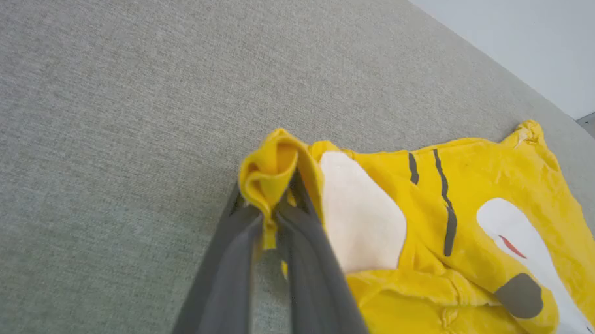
Which one's nearer, the spot at pixel [329, 145] or the spot at pixel [302, 30]? Use a full sentence.
Of the two, the spot at pixel [329, 145] and the spot at pixel [302, 30], the one nearest the camera is the spot at pixel [329, 145].
From where this photo was taken, how far away is the spot at pixel [305, 244] (m)? Use a full sentence.
In this image, the depth of the spot at pixel [305, 244] is roughly 0.075m.
Need depth of the spot at pixel [460, 109] from the camera. In m, please. Use a full sentence.
Measured from the camera, the spot at pixel [460, 109] is 0.306m away.
So how far away from us is the spot at pixel [176, 68] in this picture (m)? Use a full sentence.
Measured from the camera, the spot at pixel [176, 68] is 0.161m away.
